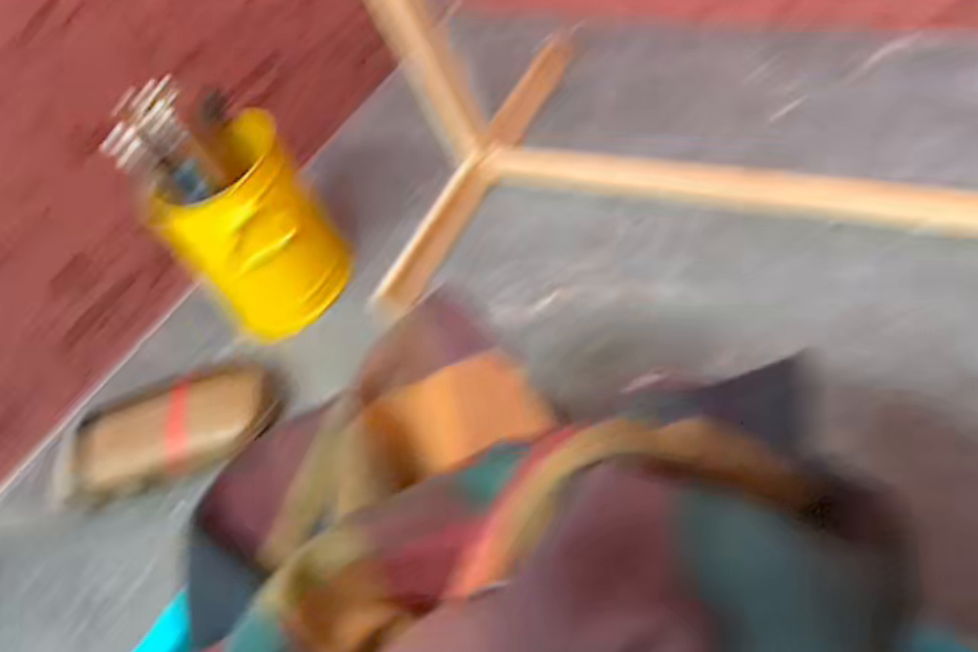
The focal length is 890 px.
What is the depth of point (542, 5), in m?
0.839
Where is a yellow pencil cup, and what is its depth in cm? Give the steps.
Location: (252, 239)
Edges: (203, 280), (306, 192)
Size in pixels = sqrt((306 - 203)**2 + (280 - 192)**2) = 135 px
Actual size ~ 8.8 cm
Distance = focal length * actual size / size in pixels = 890 * 8.8 / 135 = 58.0 cm
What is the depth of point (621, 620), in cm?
18.8
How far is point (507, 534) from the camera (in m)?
0.217
